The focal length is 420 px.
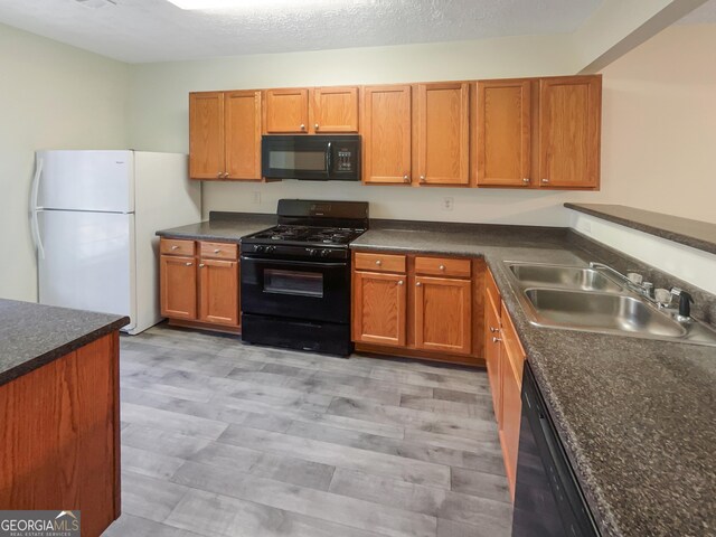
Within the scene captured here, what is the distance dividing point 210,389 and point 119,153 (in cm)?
196

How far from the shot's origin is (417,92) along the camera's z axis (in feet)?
10.5

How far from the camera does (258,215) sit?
13.3 ft

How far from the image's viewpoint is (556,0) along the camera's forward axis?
261cm

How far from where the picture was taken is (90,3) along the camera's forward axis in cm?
276

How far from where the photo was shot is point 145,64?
418cm

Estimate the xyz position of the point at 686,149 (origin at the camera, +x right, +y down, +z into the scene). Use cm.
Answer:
(234, -85, 302)

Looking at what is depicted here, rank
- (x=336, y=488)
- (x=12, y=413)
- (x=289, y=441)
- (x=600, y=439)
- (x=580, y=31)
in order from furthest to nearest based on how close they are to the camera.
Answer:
(x=580, y=31)
(x=289, y=441)
(x=336, y=488)
(x=12, y=413)
(x=600, y=439)

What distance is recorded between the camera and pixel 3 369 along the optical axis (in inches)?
40.1

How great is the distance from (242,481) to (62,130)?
3.43 m

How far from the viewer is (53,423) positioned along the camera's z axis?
1.22m

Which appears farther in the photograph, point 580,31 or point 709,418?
point 580,31

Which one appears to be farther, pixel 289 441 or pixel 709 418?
pixel 289 441

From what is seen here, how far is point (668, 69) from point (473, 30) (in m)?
1.38

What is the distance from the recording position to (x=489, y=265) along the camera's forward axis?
8.18ft

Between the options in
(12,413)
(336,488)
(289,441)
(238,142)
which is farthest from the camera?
(238,142)

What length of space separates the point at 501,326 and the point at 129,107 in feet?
13.8

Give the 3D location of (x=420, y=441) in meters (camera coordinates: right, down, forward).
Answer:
(0.33, 0.91, 2.22)

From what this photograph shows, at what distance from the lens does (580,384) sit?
100 cm

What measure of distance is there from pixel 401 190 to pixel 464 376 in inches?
63.6

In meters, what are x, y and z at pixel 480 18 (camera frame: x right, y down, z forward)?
(0.84, -1.71, 2.90)

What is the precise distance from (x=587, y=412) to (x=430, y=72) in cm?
320

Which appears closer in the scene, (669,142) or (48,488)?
(48,488)
